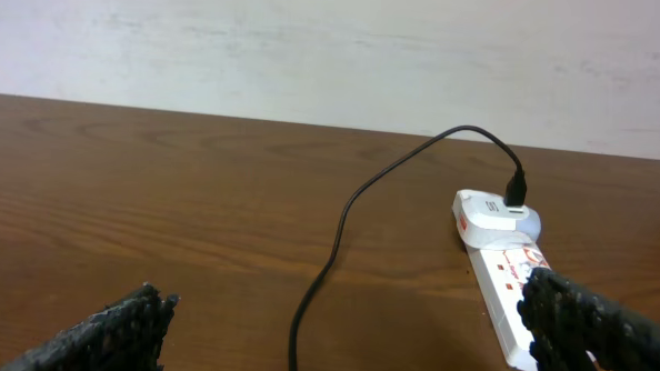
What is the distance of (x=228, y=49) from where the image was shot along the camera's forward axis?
1.876ft

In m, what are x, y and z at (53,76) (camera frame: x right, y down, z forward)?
(-0.486, -0.193, 0.627)

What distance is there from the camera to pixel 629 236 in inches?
16.09

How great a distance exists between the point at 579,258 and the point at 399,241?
188 mm

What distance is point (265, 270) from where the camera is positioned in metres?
0.330

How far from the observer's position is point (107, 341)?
0.075m

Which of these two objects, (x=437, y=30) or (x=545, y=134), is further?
(x=545, y=134)

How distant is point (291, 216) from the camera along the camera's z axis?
0.402m

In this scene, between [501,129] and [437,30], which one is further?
[501,129]

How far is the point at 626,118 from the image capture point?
56.6 cm

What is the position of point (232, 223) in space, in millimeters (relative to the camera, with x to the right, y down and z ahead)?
(-103, 41, 384)

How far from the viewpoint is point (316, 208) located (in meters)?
0.417

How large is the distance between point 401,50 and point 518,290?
391 mm

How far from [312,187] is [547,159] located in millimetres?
386

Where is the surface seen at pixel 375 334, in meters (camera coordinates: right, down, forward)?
(0.035, 0.116, 0.281)

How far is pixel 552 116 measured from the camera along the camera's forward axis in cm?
57.6

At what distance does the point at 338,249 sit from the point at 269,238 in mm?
71

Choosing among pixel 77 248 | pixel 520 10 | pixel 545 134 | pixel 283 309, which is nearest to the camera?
pixel 283 309

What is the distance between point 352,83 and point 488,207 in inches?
12.89

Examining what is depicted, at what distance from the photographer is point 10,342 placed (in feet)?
0.842

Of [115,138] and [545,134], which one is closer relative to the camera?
[115,138]

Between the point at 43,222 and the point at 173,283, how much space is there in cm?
17.4

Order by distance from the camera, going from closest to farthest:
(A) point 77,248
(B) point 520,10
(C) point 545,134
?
(A) point 77,248 → (B) point 520,10 → (C) point 545,134
